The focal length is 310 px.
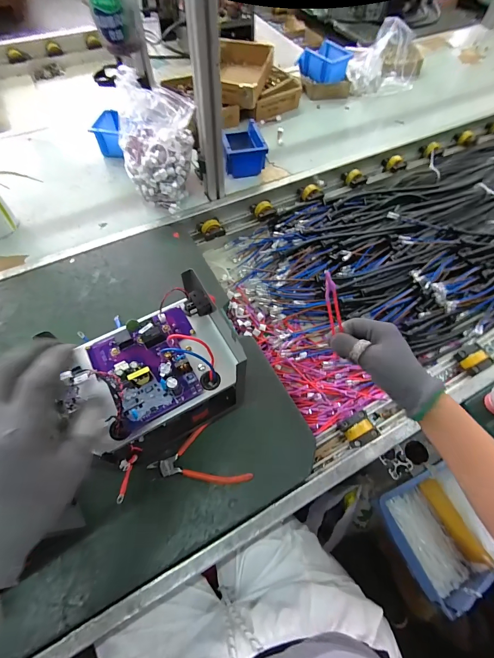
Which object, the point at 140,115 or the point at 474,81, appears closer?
the point at 140,115

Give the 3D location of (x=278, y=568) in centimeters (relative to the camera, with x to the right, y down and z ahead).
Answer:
(5.3, 40.3, 52.6)

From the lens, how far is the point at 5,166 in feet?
2.213

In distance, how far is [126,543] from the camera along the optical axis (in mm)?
424

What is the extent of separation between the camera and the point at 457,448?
1.141 ft

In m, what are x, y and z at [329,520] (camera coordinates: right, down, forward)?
(0.222, 0.516, 0.841)

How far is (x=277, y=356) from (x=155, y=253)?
0.342 meters

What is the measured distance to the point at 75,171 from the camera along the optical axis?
792 millimetres

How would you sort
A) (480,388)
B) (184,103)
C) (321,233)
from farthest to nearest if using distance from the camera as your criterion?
(321,233), (184,103), (480,388)

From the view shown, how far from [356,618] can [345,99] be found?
1.293 metres

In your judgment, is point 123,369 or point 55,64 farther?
point 55,64

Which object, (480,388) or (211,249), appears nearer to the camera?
(480,388)

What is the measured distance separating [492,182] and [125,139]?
0.974m

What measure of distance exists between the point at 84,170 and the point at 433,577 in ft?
3.667

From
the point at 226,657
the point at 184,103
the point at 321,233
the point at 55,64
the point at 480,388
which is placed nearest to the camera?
the point at 226,657

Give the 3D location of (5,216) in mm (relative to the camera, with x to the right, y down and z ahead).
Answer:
(-503, -235, 651)

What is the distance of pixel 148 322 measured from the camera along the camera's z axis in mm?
407

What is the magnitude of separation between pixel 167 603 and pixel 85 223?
752 millimetres

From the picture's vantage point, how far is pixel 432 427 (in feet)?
1.219

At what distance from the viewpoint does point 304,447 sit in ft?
1.586

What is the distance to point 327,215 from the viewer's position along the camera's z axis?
31.24 inches

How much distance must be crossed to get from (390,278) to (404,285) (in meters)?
0.034

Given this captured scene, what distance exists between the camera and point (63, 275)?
0.641 meters
